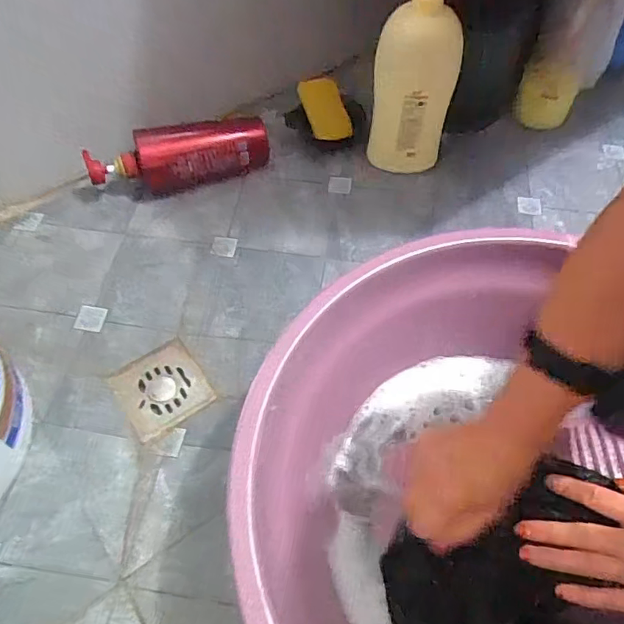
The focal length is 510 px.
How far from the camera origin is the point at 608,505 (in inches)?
15.95

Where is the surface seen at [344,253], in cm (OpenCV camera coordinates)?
(4.5, -8.1, 71.3)

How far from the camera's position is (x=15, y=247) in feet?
2.400

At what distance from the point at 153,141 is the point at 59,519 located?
1.651ft

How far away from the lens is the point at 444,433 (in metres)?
0.447

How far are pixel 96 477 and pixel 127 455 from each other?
0.037 metres

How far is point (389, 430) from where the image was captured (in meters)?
0.542

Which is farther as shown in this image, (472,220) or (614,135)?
(614,135)

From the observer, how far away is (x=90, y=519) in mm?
518

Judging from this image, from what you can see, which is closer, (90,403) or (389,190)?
(90,403)

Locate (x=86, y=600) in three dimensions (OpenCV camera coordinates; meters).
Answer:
(-0.214, 0.274, 0.478)

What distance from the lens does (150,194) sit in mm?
784

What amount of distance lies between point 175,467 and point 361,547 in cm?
21.9

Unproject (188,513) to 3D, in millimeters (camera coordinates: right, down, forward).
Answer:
(-127, 208, 521)

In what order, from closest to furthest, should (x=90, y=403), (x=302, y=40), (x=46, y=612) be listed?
(x=46, y=612) → (x=90, y=403) → (x=302, y=40)

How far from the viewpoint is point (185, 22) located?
2.599ft

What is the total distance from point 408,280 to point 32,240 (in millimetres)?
552

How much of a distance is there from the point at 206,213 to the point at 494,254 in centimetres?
43.7

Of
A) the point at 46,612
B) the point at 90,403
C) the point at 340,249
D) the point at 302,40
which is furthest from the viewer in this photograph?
the point at 302,40

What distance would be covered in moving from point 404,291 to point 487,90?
49.4 centimetres

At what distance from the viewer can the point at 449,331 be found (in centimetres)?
56.0

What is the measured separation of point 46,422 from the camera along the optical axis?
0.585 m
